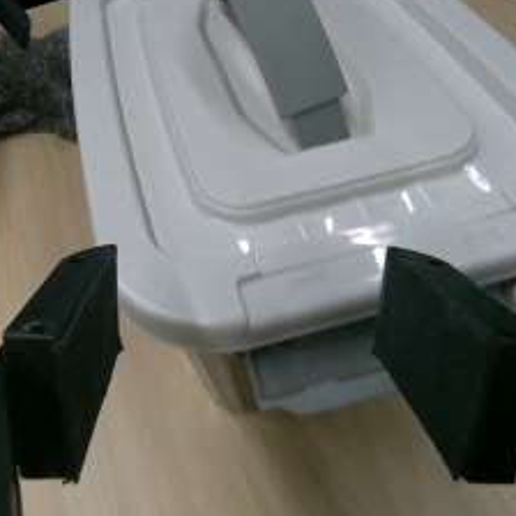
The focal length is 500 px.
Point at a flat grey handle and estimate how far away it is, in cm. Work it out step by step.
Pixel: (289, 47)
Edges: (258, 64), (322, 32)
Size in the image = sqrt((322 - 258)**2 + (64 - 32)**2) = 72 px
Physical size ~ 2.6 cm
Distance from the camera = focal length * physical size / size in the image = 500 * 2.6 / 72 = 18.1 cm
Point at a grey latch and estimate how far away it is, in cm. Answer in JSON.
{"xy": [312, 372], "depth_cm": 15.2}
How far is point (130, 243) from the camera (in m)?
0.15
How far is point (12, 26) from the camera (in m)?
0.36
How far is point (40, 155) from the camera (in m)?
0.40
